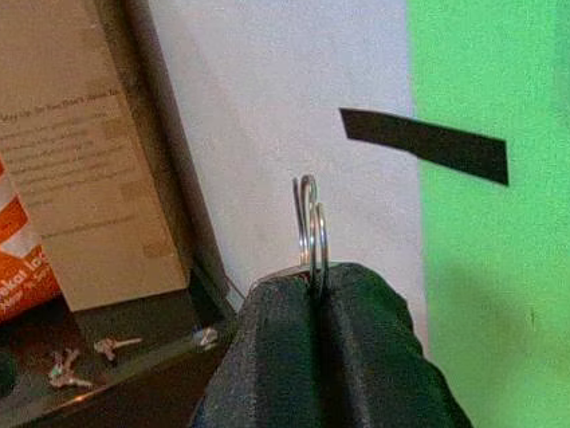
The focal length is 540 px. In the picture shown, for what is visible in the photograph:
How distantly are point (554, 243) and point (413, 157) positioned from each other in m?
0.081

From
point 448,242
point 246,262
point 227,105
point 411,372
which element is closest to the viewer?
point 411,372

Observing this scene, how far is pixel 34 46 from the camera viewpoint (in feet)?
1.914

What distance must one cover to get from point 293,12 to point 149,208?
39.2 centimetres

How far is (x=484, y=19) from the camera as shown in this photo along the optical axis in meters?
0.194

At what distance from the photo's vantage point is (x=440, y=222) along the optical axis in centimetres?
25.2

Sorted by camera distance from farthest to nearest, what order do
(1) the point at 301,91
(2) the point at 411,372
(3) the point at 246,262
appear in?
1. (3) the point at 246,262
2. (1) the point at 301,91
3. (2) the point at 411,372

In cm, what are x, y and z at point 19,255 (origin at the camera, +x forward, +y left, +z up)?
(69.4, 34.7, -5.4)

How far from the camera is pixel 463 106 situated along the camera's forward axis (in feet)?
0.708

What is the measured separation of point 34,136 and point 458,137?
539 millimetres

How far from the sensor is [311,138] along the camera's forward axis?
0.349 m

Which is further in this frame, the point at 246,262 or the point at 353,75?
the point at 246,262

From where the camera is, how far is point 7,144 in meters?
0.626

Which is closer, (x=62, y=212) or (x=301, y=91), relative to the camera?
(x=301, y=91)

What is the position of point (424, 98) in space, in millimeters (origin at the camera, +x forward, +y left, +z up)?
(236, -59, 49)

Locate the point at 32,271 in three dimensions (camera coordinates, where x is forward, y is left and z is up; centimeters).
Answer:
(70.4, 33.4, -7.7)

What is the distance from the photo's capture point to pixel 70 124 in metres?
0.615

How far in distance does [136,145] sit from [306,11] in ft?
1.217

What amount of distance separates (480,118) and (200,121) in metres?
0.411

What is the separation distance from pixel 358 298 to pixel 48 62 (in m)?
0.600

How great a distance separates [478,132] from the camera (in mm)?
212

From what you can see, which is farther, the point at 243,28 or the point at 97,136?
the point at 97,136

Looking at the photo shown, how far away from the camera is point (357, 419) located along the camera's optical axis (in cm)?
6.2
